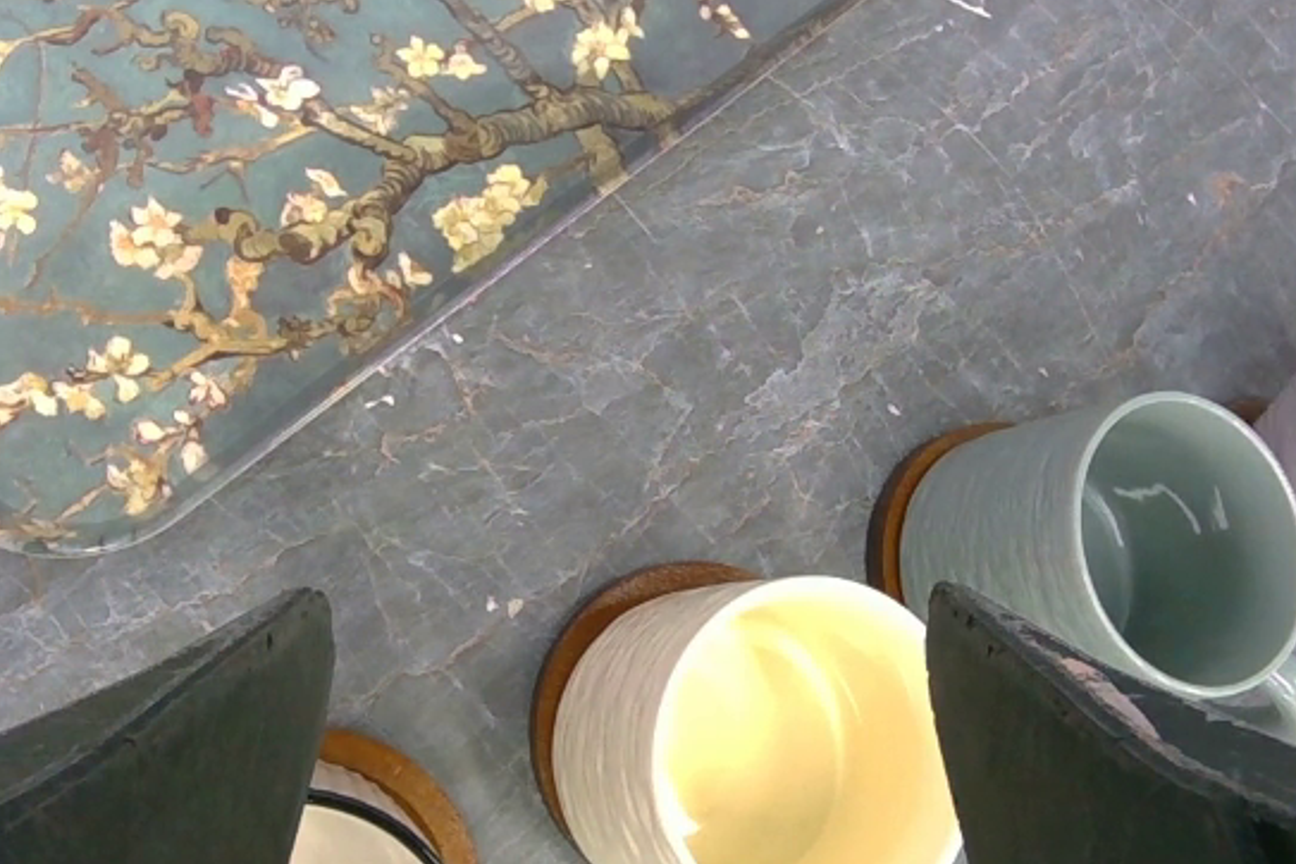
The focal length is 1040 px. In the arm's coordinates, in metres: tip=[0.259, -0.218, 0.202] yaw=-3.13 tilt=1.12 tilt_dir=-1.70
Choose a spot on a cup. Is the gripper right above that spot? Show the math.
Cup: pixel (1108, 514)
Spot straight below the gripper: (461, 667)
Gap right in the picture ≈ 0.225 m
Gap up in the picture ≈ 0.052 m
Picture right, in the arm's axes = (cos(yaw), sin(yaw)) = (cos(-3.13), sin(-3.13)) = (-1.000, -0.012)
Picture up, in the arm's axes = (-sin(yaw), cos(yaw)) = (0.012, -1.000)
Move = gap right · picture right + gap up · picture up = 0.225 · (-1.000, -0.012) + 0.052 · (0.012, -1.000) = (-0.224, -0.055) m
Goal = tip + move = (0.259, -0.218) + (-0.224, -0.055) = (0.035, -0.273) m
Distance to move = √((-0.224)² + (-0.055)²) = 0.231 m
Lined up (within 0.02 m)? 0.231 ≥ 0.02, so no
